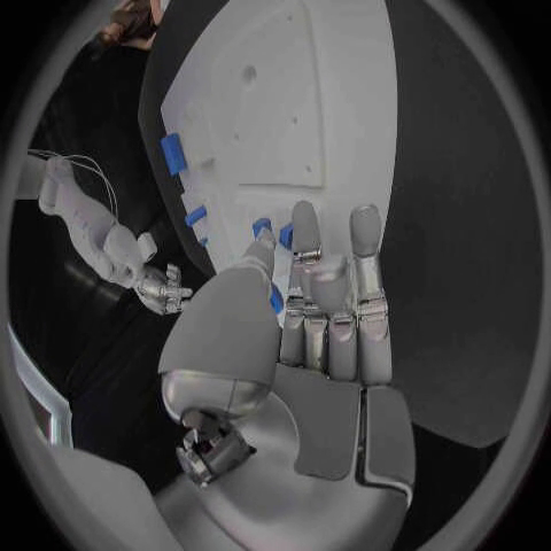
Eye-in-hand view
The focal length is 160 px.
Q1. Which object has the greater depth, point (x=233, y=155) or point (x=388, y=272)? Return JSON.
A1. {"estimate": "point (x=233, y=155)"}

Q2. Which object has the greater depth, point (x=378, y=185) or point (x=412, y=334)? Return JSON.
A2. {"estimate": "point (x=412, y=334)"}

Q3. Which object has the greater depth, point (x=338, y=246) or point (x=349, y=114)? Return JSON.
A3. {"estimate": "point (x=338, y=246)"}

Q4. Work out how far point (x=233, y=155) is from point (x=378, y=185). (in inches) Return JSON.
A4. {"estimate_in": 6.2}

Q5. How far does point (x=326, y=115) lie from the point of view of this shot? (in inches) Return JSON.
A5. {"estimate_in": 3.6}

